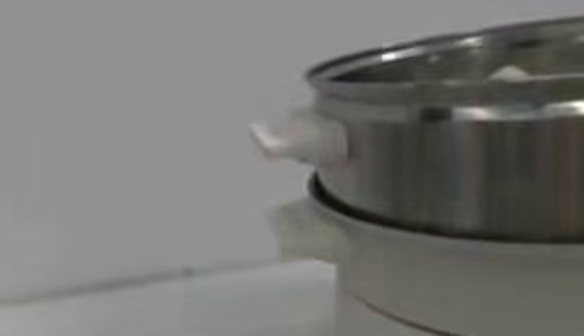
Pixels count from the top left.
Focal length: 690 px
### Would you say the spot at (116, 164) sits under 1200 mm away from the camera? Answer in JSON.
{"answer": true}

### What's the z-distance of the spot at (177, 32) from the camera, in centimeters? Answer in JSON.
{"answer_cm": 67.0}

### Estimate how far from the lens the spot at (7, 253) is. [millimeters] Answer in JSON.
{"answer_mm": 673}

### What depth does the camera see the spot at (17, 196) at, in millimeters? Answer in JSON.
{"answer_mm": 665}

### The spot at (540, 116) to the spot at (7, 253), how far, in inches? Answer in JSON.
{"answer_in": 21.3}

